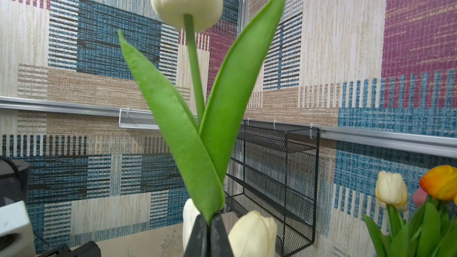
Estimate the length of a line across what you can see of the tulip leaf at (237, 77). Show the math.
Actual size: about 1.8 cm
Opposite edges: (219, 71), (254, 84)
Size in the image = sqrt((254 - 219)^2 + (84 - 71)^2) = 37 px
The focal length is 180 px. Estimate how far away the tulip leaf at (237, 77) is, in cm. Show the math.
Distance = focal length * actual size / size in the image = 180 * 1.8 / 37 = 8.8 cm
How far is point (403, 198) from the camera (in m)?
0.253
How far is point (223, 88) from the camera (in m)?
0.085
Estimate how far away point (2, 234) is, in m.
0.118
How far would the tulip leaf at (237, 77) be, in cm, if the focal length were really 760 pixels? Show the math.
Distance = focal length * actual size / size in the image = 760 * 1.8 / 37 = 37.0 cm
